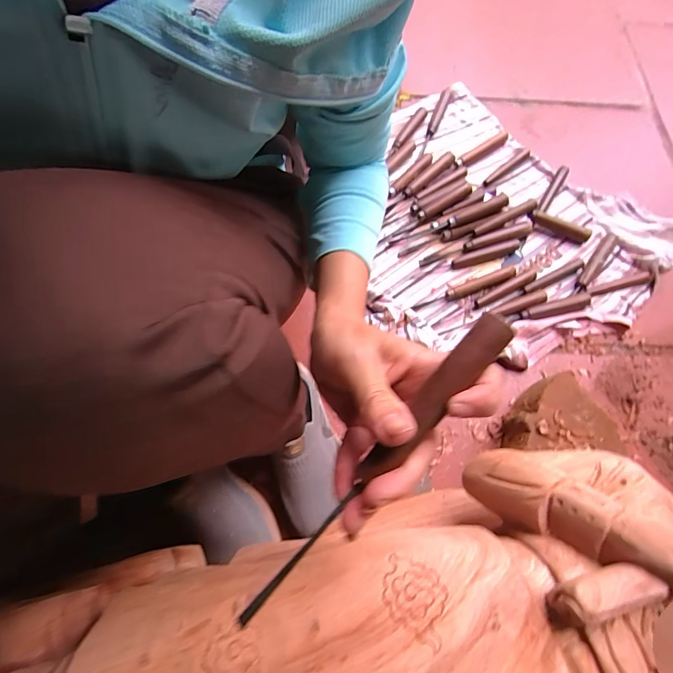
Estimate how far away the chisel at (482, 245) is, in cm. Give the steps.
Edge pixels: (419, 262), (532, 227)
Actual size ~ 18.8 cm
Apparent size = sqrt((532 - 419)**2 + (262 - 227)**2) = 118 px
Focal length ~ 400 px
Depth = focal length * actual size / apparent size = 400 * 18.8 / 118 = 63.7 cm
